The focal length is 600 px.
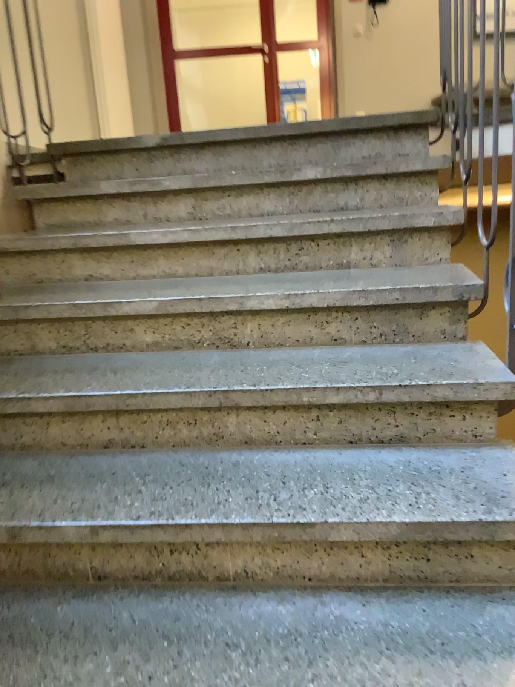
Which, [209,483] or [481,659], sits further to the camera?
[209,483]

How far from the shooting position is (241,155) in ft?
7.80

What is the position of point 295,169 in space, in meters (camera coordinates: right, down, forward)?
(0.14, -0.64, 2.20)

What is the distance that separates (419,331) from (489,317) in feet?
0.70

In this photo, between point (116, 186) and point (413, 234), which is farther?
point (116, 186)

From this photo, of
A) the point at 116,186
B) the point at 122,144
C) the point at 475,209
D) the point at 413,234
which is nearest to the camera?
the point at 475,209

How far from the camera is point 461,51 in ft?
6.23

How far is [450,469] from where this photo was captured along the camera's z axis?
130 cm

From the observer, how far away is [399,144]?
229 centimetres

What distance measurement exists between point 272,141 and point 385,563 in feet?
5.73

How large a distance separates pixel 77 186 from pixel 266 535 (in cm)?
170

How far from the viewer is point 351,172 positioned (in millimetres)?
2126

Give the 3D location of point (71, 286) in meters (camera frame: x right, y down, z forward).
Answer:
(-0.61, -0.19, 1.97)

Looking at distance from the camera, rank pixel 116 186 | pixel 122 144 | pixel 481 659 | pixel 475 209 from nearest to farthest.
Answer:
pixel 481 659 → pixel 475 209 → pixel 116 186 → pixel 122 144

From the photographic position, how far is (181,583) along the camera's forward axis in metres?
1.27

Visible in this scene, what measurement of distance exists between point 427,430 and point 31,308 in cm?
118

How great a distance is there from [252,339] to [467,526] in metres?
0.79

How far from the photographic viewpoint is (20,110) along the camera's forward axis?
3.08 m

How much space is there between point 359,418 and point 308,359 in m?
0.20

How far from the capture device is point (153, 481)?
1359 mm

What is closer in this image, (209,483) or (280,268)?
(209,483)

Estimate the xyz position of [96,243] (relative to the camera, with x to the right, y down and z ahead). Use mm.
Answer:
(-559, -348, 2091)

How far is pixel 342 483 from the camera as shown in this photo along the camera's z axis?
4.18 feet
